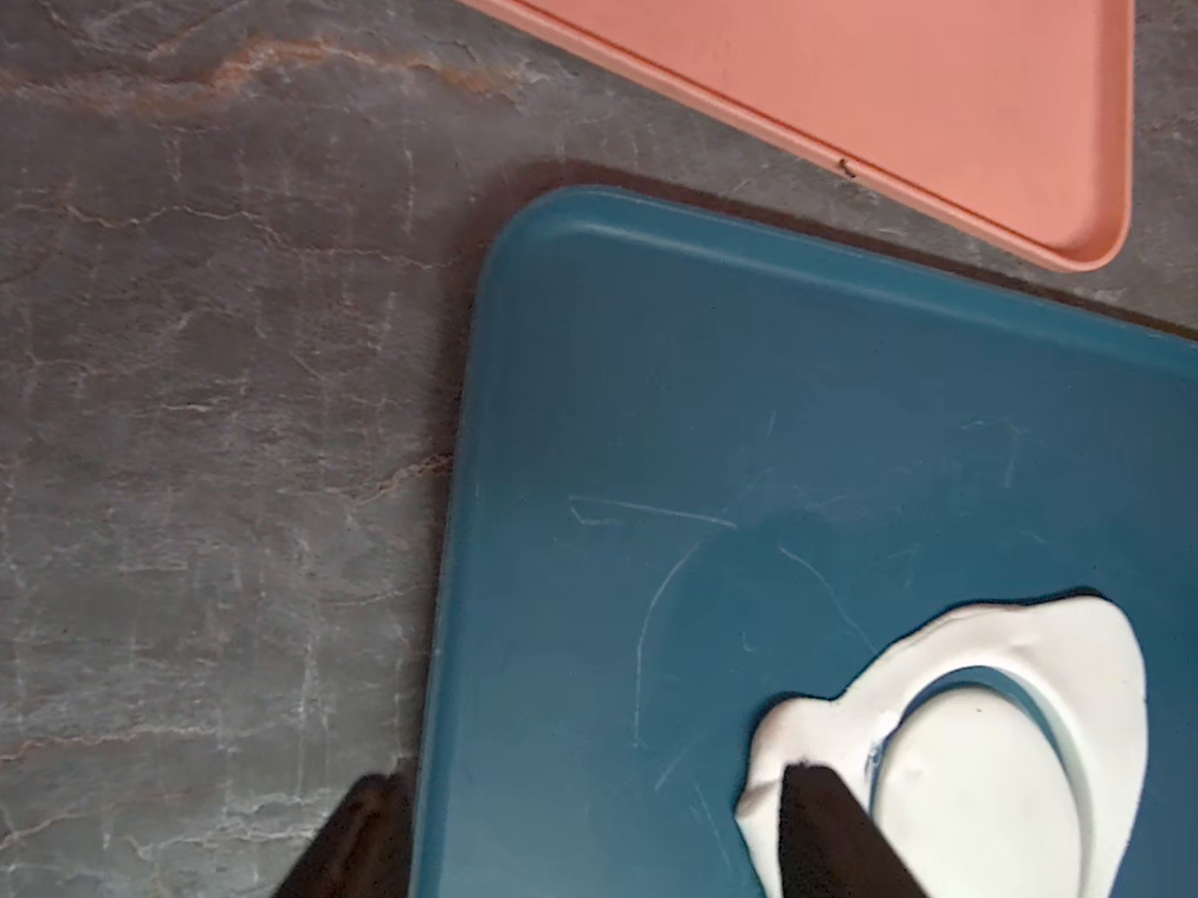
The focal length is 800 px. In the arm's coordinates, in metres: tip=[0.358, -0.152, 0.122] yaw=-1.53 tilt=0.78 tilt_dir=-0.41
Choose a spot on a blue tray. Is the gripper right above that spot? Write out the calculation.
Blue tray: at (789, 443)
Going straight down, the gripper lands at: (424, 675)
Offset right in the picture ≈ 0.107 m
Offset up in the picture ≈ 0.057 m
Picture right, in the arm's axes = (cos(yaw), sin(yaw)) = (cos(-1.53), sin(-1.53)) = (0.041, -0.999)
Picture up, in the arm's axes = (-sin(yaw), cos(yaw)) = (0.999, 0.041)
Move = offset right × picture right + offset up × picture up = 0.107 × (0.041, -0.999) + 0.057 × (0.999, 0.041) = (0.061, -0.105) m
New position = tip + move = (0.358, -0.152) + (0.061, -0.105) = (0.419, -0.257) m
Length of the move = √(0.061² + (-0.105)²) = 0.121 m
Lined up (within 0.02 m)? 0.121 ≥ 0.02, so no
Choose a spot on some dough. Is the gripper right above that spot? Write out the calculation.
Dough: at (1066, 650)
Going straight down, the gripper lands at: (424, 675)
Offset right in the picture ≈ 0.210 m
Offset up in the picture ≈ -0.005 m (as if seen from straight overhead; perspective puts the point's pixel above the landing spot)
Picture right, in the arm's axes = (cos(yaw), sin(yaw)) = (cos(-1.53), sin(-1.53)) = (0.041, -0.999)
Picture up, in the arm's axes = (-sin(yaw), cos(yaw)) = (0.999, 0.041)
Move = offset right × picture right + offset up × picture up = 0.210 × (0.041, -0.999) + (-0.005) × (0.999, 0.041) = (0.004, -0.210) m
New position = tip + move = (0.358, -0.152) + (0.004, -0.210) = (0.362, -0.362) m
Length of the move = √(0.004² + (-0.210)²) = 0.210 m
Lined up (within 0.02 m)? 0.210 ≥ 0.02, so no
